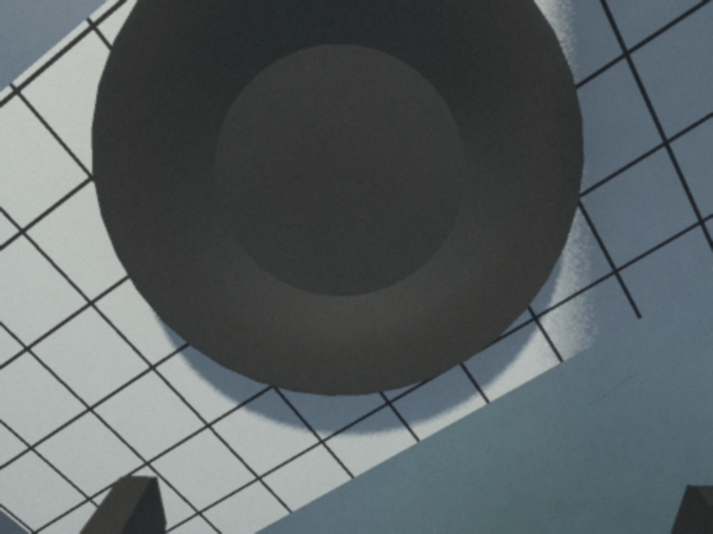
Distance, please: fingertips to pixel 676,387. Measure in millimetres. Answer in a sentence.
Pixel 676,387 is located 189 mm from the end effector's fingertips.
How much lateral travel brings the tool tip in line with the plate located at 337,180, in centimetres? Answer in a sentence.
In the left-right direction, the plate located at 337,180 is displaced from the claw by 2.1 cm to the left.
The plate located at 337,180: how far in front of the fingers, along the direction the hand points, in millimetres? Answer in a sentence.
For the fingertips to be even with the plate located at 337,180, the arm must advance 114 mm.
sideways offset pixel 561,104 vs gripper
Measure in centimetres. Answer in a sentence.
Relative to the jaws, the side-to-side position of pixel 561,104 is 5.4 cm to the right.
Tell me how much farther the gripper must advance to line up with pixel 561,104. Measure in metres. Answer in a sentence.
The axial distance from the jaws to pixel 561,104 is 0.103 m.
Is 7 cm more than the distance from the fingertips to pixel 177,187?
No
